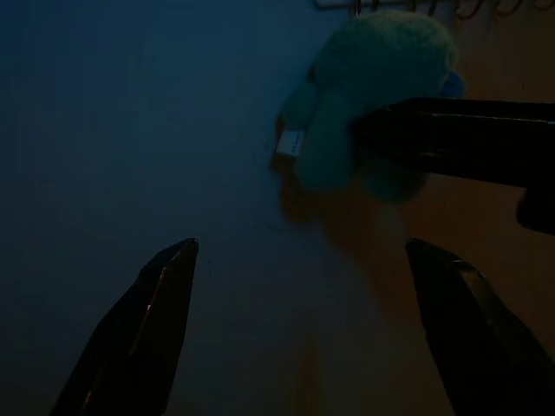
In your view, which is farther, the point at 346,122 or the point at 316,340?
the point at 316,340

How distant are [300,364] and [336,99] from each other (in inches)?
7.33

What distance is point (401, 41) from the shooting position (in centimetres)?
16.2

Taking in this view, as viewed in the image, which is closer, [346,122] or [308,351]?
[346,122]

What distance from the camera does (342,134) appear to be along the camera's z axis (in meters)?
0.180

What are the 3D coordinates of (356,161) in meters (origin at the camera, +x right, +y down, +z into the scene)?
(0.043, -0.026, 0.188)

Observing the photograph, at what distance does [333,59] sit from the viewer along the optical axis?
0.590 ft

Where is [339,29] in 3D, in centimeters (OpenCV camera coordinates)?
(3.2, -9.4, 18.1)

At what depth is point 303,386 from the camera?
256 mm

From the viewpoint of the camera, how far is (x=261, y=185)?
0.722 feet

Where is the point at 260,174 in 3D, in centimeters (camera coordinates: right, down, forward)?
(-1.1, -2.1, 21.9)

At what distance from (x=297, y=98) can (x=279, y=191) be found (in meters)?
0.058

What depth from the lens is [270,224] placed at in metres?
0.226

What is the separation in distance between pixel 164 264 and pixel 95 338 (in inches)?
0.89

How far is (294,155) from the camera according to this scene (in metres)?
0.205

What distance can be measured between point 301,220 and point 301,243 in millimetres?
17

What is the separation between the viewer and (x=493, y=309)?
0.073m

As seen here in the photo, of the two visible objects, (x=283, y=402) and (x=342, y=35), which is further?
(x=283, y=402)

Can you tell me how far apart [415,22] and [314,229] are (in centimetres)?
13.2

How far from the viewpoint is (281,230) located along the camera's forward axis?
229mm

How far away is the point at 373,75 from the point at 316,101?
0.034m
